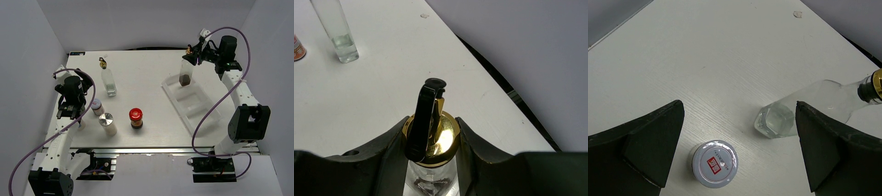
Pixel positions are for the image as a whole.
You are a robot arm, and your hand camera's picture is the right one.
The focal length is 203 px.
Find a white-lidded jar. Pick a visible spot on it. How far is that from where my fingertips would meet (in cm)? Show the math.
Where the fingertips would meet: at (738, 104), depth ≈ 14.9 cm
White-lidded jar: at (715, 163), depth ≈ 26.7 cm
Forward = object depth − fingertip depth = 26.7 − 14.9 = 11.8 cm
Right of the fingertips ≈ -3.6 cm
Down from the fingertips ≈ 9.1 cm
Total distance = √(forward² + right² + down²) = √(11.8² + (-3.6)² + 9.1²) = 15.3 cm
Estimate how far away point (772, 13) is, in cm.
51.6
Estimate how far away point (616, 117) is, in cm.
32.6
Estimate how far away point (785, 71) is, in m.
0.473
